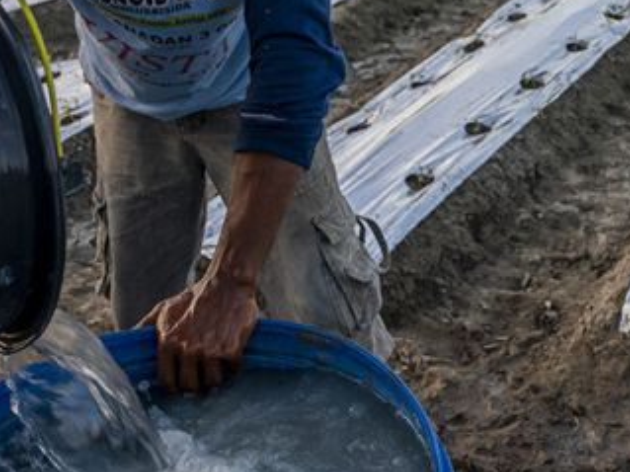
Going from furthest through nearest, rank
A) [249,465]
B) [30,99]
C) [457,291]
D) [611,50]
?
[611,50], [457,291], [249,465], [30,99]

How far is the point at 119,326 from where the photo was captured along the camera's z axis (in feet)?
7.49

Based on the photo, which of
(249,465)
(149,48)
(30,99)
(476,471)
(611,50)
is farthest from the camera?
(611,50)

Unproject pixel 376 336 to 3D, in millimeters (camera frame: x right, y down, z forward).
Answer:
(114, 182, 1998)

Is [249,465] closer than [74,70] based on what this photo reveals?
Yes

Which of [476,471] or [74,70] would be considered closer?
[476,471]

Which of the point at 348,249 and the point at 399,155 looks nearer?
the point at 348,249

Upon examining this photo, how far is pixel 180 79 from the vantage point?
1883 mm

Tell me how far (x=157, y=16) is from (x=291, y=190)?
39 cm

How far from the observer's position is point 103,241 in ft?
7.18

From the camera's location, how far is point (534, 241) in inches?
131

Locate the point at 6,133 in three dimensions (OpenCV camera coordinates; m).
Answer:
(-0.34, -0.12, 1.29)

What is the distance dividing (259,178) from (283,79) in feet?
0.48

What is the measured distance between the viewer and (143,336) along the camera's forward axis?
1603 mm

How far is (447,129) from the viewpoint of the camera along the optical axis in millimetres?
3658

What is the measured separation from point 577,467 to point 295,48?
131 centimetres

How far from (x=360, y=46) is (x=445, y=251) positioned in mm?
1684

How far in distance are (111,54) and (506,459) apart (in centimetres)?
126

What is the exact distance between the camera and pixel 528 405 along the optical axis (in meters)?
2.59

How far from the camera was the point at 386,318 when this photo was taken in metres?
2.97

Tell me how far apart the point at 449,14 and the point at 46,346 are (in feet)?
12.7

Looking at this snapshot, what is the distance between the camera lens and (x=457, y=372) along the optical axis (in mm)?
2727

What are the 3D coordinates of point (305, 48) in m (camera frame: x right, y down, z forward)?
(-0.01, -0.27, 1.57)
